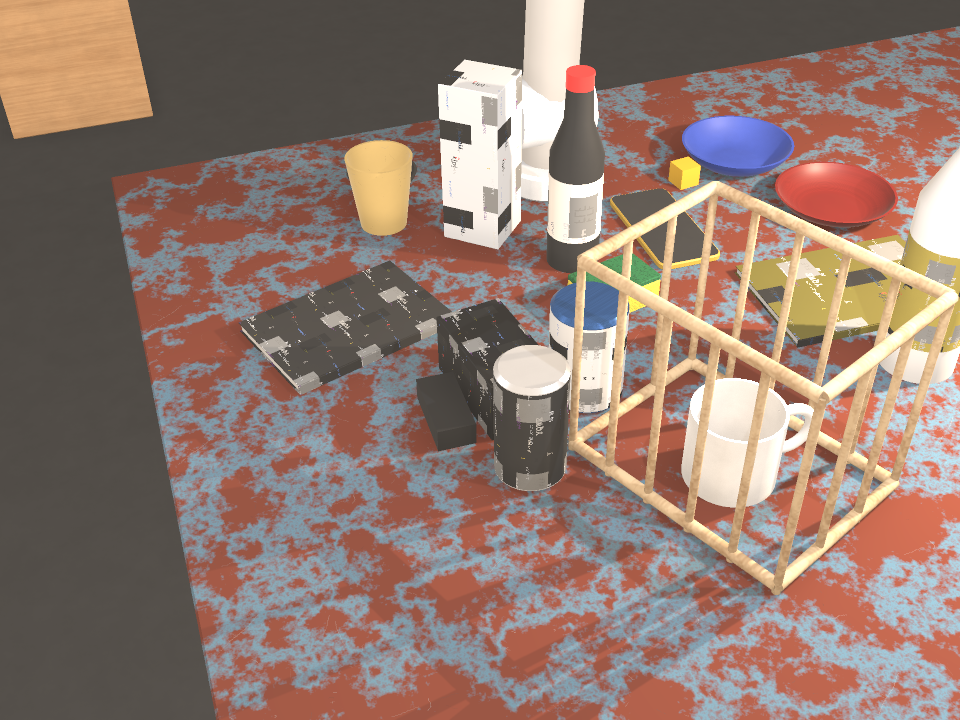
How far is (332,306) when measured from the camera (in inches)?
47.11

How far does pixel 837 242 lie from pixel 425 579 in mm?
440

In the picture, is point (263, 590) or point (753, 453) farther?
point (263, 590)

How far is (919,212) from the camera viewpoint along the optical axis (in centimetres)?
101.7

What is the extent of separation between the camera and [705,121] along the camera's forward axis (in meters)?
1.474

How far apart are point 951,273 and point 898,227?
322 millimetres

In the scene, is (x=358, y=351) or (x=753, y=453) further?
(x=358, y=351)

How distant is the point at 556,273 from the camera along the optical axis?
4.131ft

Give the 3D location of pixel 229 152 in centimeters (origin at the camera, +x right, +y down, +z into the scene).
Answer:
(-66.6, -55.2, 294.6)

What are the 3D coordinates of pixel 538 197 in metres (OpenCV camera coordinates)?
(0.072, -0.201, 1.372)

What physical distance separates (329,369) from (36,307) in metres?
1.545

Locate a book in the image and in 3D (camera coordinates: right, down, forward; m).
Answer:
(344,326), at (-0.143, -0.035, 1.169)

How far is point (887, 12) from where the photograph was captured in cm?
360.5

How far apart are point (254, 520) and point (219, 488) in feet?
0.180

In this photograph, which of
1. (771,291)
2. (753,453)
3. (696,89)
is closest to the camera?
(753,453)

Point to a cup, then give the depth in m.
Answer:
(380, 188), 1.275 m

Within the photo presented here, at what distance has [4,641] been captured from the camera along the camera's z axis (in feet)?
5.693

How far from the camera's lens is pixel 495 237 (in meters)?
1.289

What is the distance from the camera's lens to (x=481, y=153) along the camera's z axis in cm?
122.7
